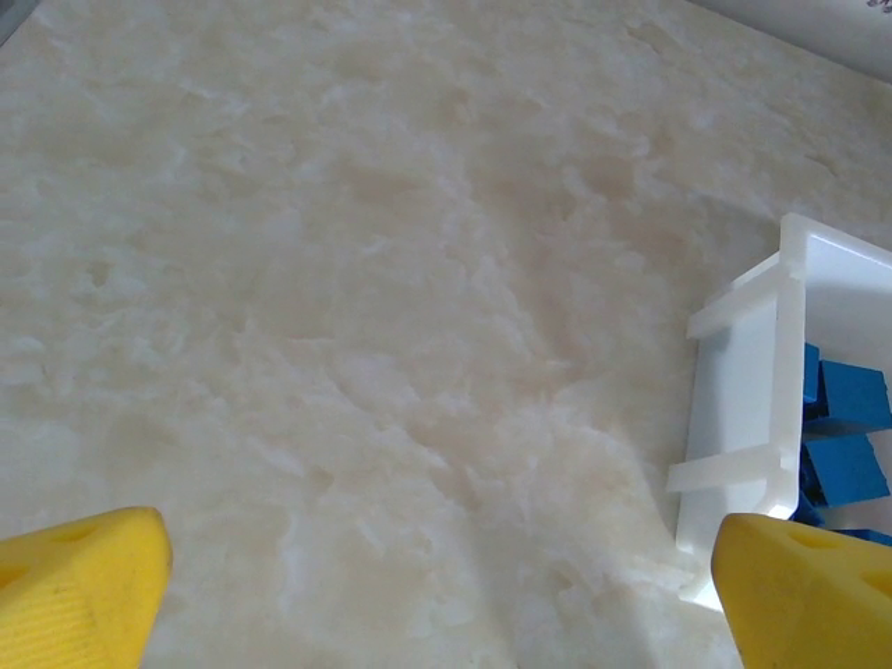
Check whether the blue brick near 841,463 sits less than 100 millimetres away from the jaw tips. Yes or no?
no
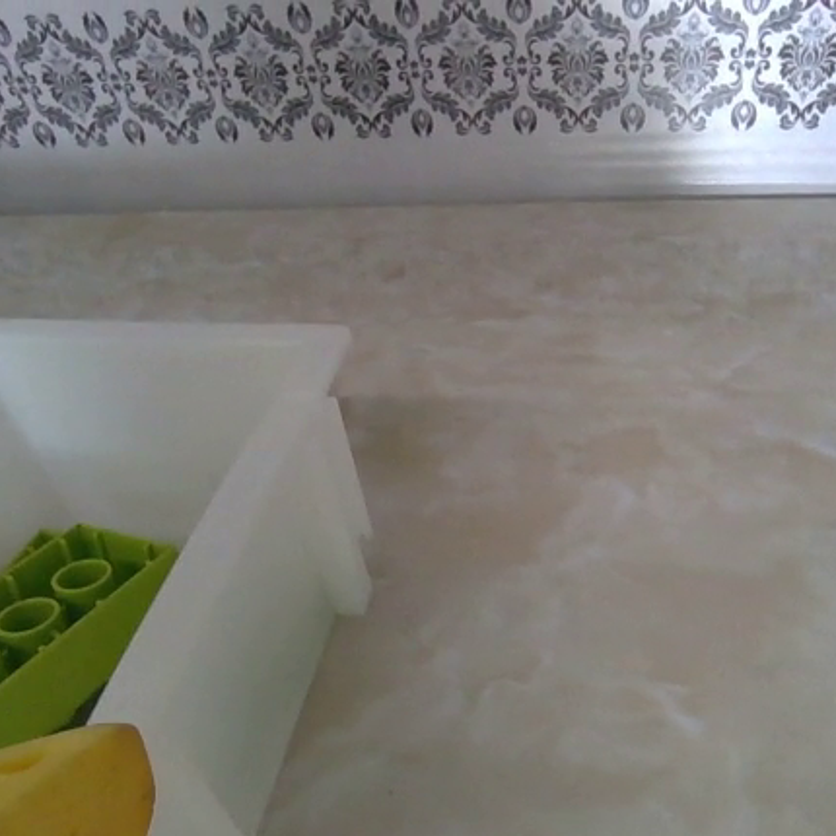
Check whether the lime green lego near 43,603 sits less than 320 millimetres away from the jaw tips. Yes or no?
yes
